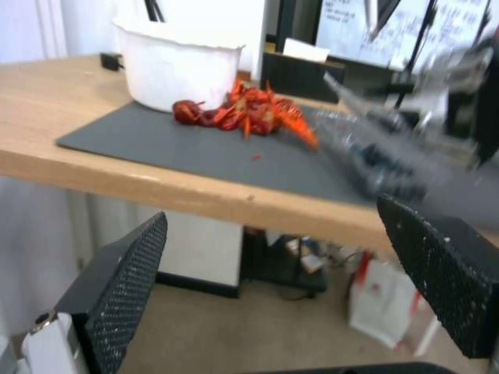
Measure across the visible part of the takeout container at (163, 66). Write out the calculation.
Real span ≈ 18.5 cm
Edge pixels: (124, 61), (235, 75)
Span in the image = √((235 - 124)² + (75 - 61)²) = 112 px
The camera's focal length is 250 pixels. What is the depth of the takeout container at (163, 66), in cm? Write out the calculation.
Distance from the camera = focal length · real span / span in the image = 250 · 18.5 / 112 = 41.3 cm
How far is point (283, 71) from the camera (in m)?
0.692
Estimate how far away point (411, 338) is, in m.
1.125
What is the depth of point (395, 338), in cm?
107.7
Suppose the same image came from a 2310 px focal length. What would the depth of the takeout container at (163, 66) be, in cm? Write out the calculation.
Distance from the camera = focal length · real span / span in the image = 2310 · 18.5 / 112 = 381.6 cm
